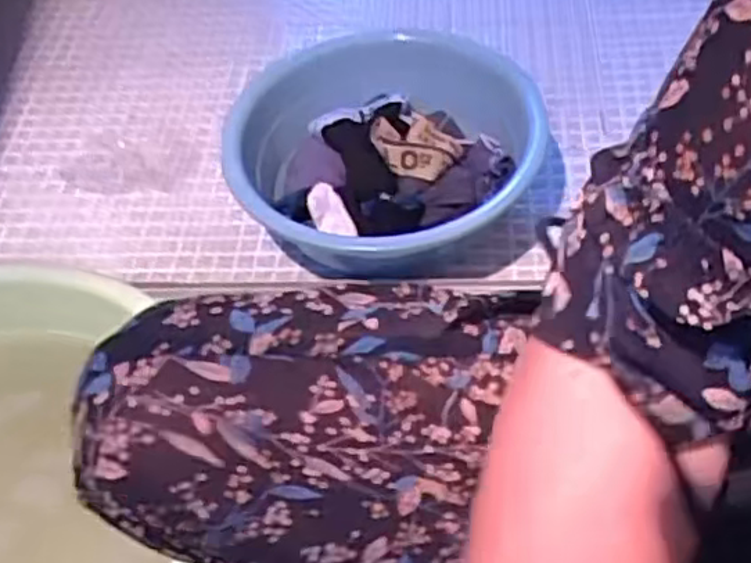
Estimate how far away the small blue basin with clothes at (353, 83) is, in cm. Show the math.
Edges: (221, 157), (560, 159)
Physical size ≈ 39.1 cm
Apparent size = sqrt((560 - 221)^2 + (159 - 157)^2) = 339 px
Focal length ≈ 850 px
Distance = focal length * physical size / apparent size = 850 * 39.1 / 339 = 98.0 cm
